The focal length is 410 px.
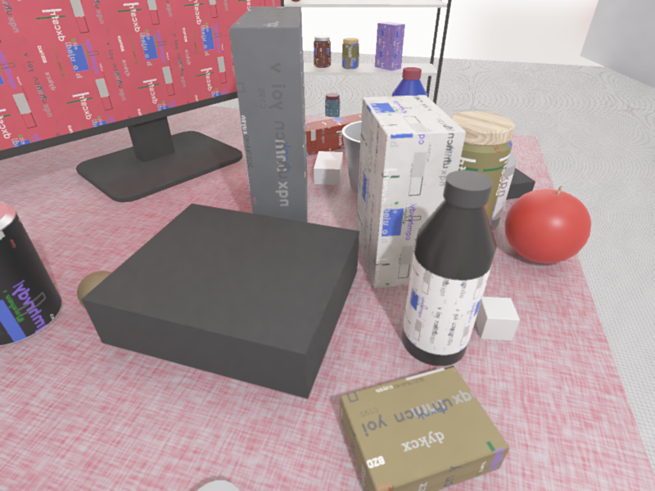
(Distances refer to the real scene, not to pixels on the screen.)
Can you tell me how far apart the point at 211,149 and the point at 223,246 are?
360mm

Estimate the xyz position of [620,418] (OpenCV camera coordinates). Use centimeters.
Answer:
(21.7, 12.8, 30.3)

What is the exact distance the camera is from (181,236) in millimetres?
403

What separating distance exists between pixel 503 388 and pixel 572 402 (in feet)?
0.166

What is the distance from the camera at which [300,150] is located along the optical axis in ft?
1.379

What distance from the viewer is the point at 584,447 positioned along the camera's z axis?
28.5 cm

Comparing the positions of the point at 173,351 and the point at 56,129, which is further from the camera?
the point at 56,129

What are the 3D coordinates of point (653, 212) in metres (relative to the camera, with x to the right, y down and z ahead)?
(1.394, -0.142, 1.745)

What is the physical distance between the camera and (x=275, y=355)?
296mm

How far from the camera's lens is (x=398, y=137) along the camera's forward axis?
328 mm

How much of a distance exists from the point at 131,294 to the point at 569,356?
372 millimetres

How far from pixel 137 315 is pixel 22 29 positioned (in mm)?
394

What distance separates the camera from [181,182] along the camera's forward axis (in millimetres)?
611

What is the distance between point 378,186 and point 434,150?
0.187 feet

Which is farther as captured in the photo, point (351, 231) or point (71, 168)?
point (71, 168)

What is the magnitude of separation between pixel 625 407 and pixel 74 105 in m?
0.678

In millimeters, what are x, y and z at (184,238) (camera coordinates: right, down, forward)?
(-140, -7, 399)

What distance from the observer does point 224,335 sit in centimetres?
30.0

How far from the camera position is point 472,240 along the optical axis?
0.275 metres

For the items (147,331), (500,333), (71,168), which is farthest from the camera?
(71,168)

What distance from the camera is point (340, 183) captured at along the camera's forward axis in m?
0.611

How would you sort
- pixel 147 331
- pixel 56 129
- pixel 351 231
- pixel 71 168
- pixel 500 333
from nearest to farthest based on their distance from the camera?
pixel 147 331, pixel 500 333, pixel 351 231, pixel 56 129, pixel 71 168
